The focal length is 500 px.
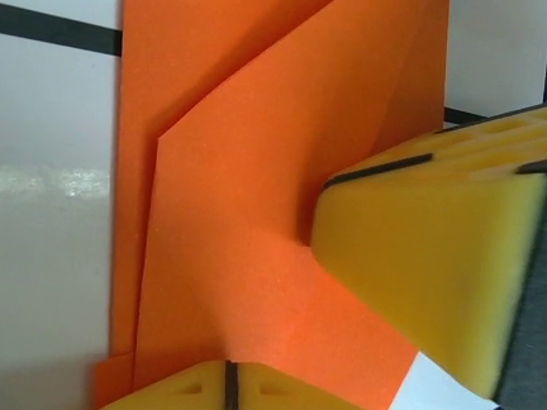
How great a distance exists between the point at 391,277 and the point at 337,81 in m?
0.04

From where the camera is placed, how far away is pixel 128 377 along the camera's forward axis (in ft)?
0.27

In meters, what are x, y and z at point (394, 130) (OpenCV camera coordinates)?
(0.029, -0.018, 0.126)

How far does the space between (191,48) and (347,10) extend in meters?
0.04

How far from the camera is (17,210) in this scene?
0.07 meters

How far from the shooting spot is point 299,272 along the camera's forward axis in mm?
105

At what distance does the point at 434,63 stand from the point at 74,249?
105mm

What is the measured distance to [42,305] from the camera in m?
0.07

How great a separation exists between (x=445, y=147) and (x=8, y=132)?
8.1 centimetres

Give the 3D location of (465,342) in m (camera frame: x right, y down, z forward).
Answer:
(0.029, 0.021, 0.078)

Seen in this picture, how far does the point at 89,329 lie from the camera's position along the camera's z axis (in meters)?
0.08

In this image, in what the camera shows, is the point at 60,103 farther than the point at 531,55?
No

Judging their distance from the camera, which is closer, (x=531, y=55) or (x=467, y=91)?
(x=467, y=91)

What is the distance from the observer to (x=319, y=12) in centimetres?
10.1

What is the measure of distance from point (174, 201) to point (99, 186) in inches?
0.50

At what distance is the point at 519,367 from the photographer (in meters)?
0.08

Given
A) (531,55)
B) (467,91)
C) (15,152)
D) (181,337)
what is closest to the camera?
(15,152)

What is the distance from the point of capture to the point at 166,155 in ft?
0.27

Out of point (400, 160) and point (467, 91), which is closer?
point (400, 160)

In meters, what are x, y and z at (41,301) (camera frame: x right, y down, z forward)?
(-0.034, 0.014, 0.071)

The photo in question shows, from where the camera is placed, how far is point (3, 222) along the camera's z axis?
0.07 metres

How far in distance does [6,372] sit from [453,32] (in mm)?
136

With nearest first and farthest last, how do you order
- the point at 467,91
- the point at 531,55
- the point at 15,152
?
the point at 15,152, the point at 467,91, the point at 531,55
